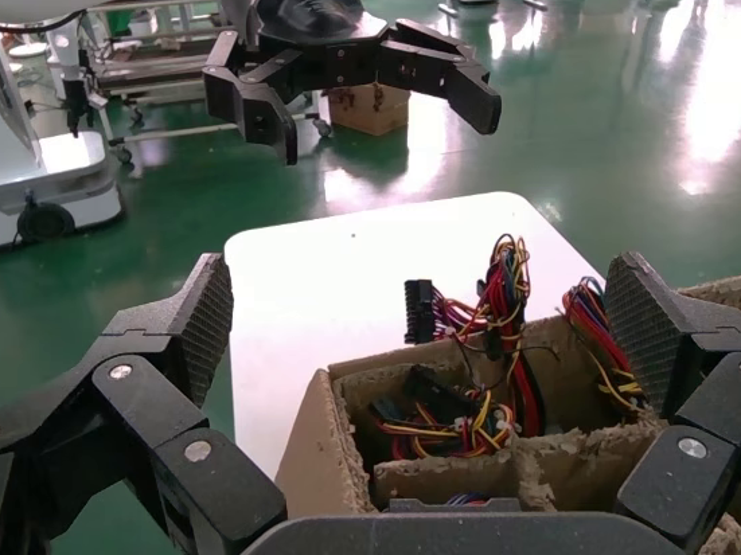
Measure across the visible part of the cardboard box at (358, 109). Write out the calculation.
Real span ≈ 44.8 cm
Endpoints: (330, 109), (408, 109)
Apparent span = 408 - 330 = 78 px
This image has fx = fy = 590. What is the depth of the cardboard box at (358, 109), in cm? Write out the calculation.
Depth = focal length × real span / apparent span = 590 × 44.8 / 78 = 338.9 cm
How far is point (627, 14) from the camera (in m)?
5.094
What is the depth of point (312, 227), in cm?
109.4
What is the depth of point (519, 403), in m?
0.449
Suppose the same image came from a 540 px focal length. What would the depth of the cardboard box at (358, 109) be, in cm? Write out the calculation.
Depth = focal length × real span / apparent span = 540 × 44.8 / 78 = 310.2 cm
